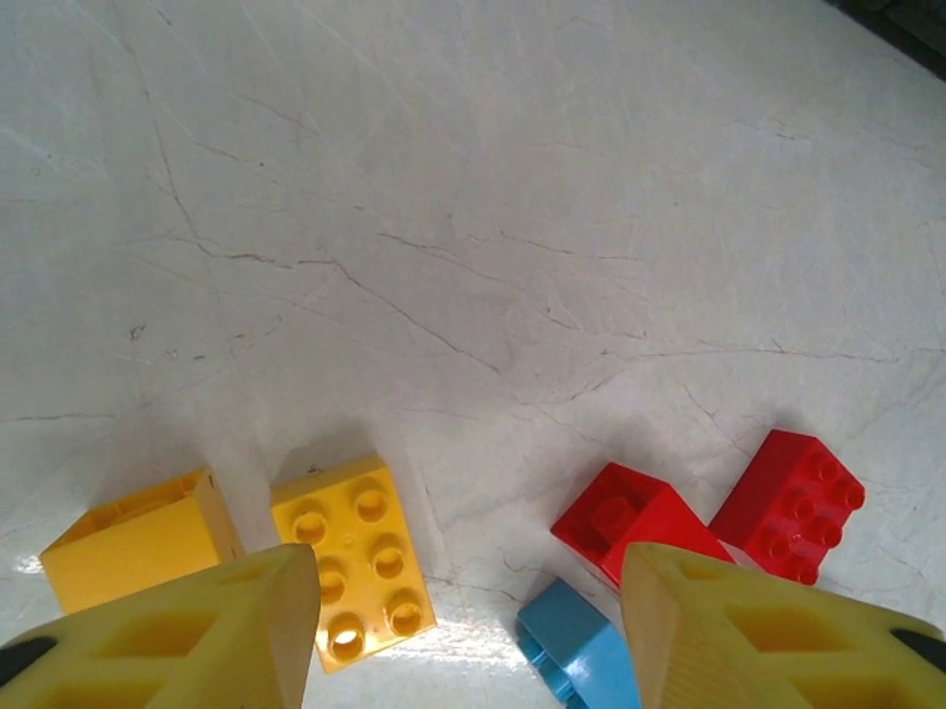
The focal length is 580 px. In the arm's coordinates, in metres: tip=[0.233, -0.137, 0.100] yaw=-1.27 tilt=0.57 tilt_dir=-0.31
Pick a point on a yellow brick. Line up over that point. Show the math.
Yellow brick: at (343, 510)
Going straight down, the gripper lands at: (383, 492)
Offset right in the picture ≈ -0.011 m
Offset up in the picture ≈ -0.004 m
Picture right, in the arm's axes = (cos(yaw), sin(yaw)) = (cos(-1.27), sin(-1.27)) = (0.296, -0.955)
Picture up, in the arm's axes = (-sin(yaw), cos(yaw)) = (0.955, 0.296)
Move = offset right * picture right + offset up * picture up = -0.011 * (0.296, -0.955) + (-0.004) * (0.955, 0.296) = (-0.007, 0.009) m
New position = tip + move = (0.233, -0.137) + (-0.007, 0.009) = (0.226, -0.128) m
Length of the move = sqrt((-0.007)^2 + 0.009^2) = 0.011 m
Lined up to begin with (within 0.02 m)? 0.011 < 0.02, so yes
